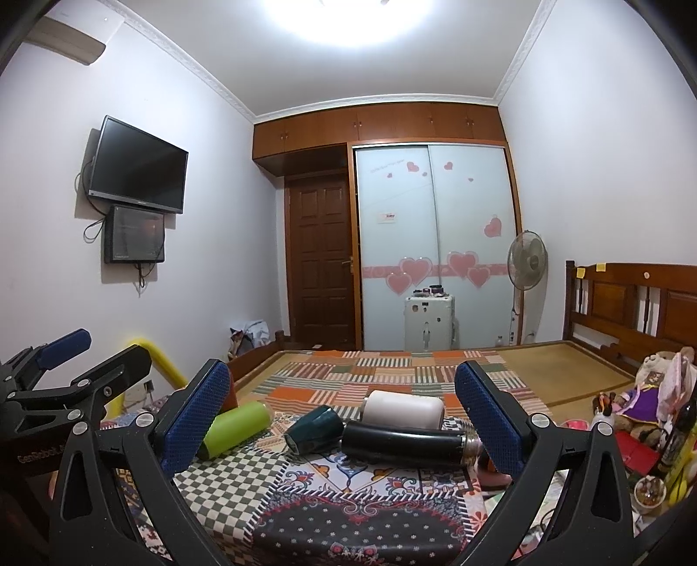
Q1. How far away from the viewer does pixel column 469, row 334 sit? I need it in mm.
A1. Its depth is about 2182 millimetres.

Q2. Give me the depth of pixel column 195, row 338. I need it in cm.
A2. 167.2 centimetres, roughly.

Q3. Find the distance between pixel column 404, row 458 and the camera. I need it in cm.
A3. 33.0 centimetres or so.

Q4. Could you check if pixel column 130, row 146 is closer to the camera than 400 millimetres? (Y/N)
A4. N

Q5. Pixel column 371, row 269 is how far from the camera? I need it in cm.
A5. 236.3 centimetres from the camera.

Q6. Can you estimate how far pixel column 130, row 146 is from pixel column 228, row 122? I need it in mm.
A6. Just about 1278 millimetres.

